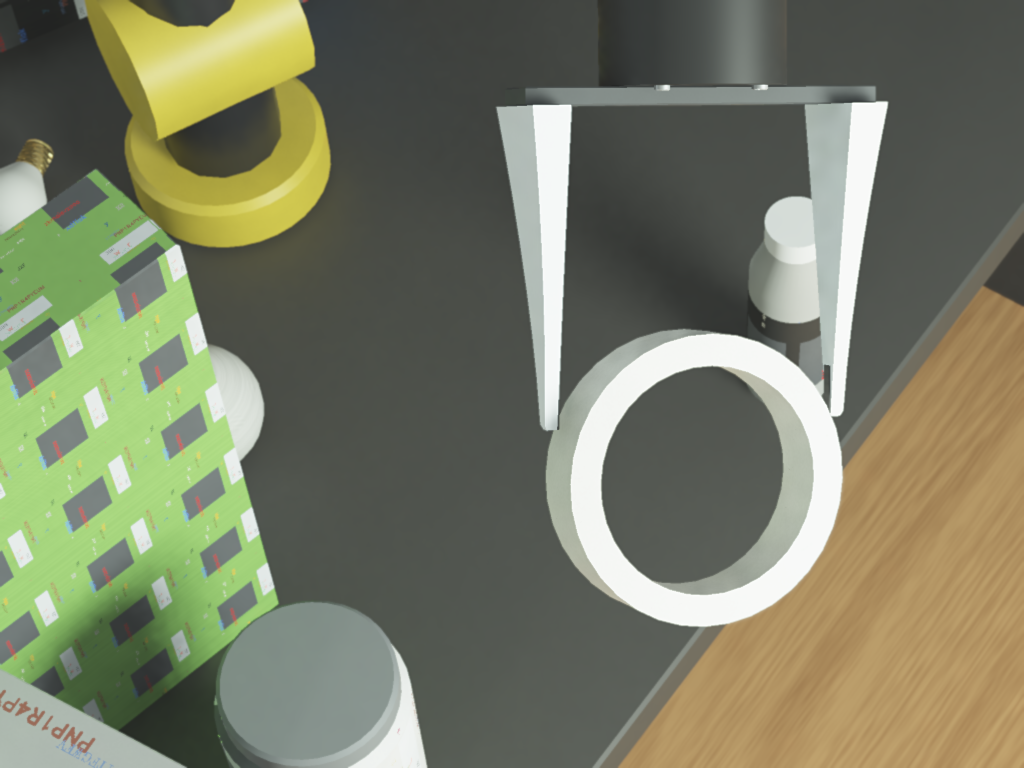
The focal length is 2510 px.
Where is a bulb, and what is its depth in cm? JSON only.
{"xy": [23, 184], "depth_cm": 133.8}
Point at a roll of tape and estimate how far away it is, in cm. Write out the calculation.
Position in the image: (790, 520)
Opposite edges: (561, 413), (827, 536)
Size in pixels = sqrt((827 - 561)**2 + (536 - 413)**2) = 293 px
Real size ~ 9.9 cm
Distance = focal length * real size / size in pixels = 2510 * 9.9 / 293 = 84.8 cm
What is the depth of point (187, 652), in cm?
119.5
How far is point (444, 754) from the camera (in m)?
1.179
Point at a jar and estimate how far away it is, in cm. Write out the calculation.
Position in the image: (315, 693)
Opposite edges: (216, 684), (409, 684)
Size in pixels = 409 - 216 = 193 px
Real size ~ 8.1 cm
Distance = focal length * real size / size in pixels = 2510 * 8.1 / 193 = 105.3 cm
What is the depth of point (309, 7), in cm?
144.3
